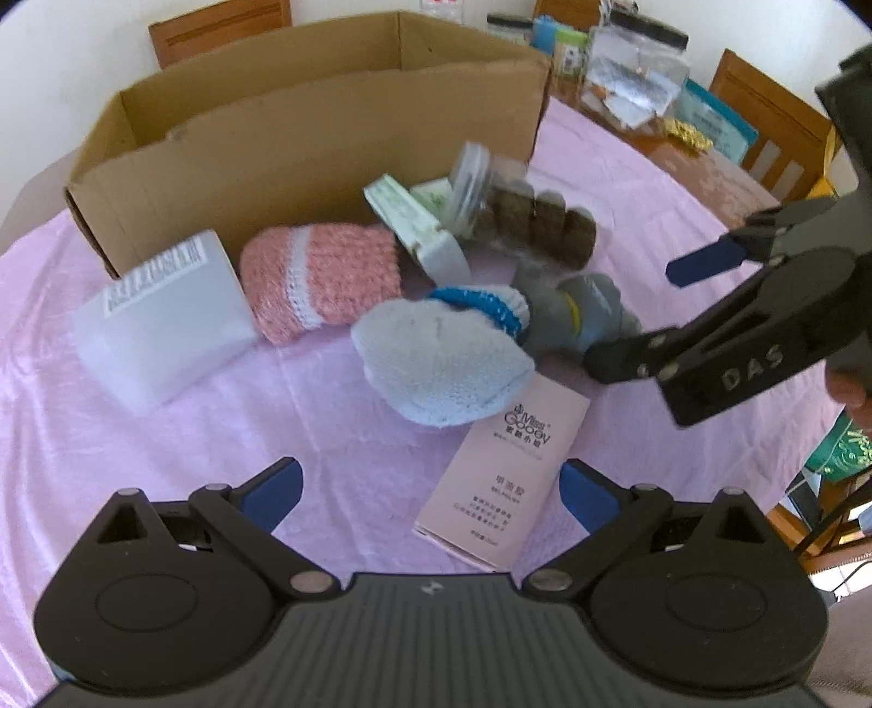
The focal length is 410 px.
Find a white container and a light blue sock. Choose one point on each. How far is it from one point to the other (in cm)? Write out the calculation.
White container: pixel (158, 322), depth ≈ 14.3 cm
Light blue sock: pixel (442, 360), depth ≈ 14.1 cm
Difference across the image ≈ 12.0 cm
Depth difference = 14.3 - 14.1 = 0.2 cm
Total distance = √(difference across the image² + depth difference²) = √(12.0² + 0.2²) = 12.0 cm
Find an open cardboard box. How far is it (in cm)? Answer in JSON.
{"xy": [306, 136], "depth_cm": 17.0}
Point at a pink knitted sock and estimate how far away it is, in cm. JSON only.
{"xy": [322, 278], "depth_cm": 18.2}
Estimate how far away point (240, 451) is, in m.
0.168
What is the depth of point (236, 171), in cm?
16.5
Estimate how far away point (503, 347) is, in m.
0.143
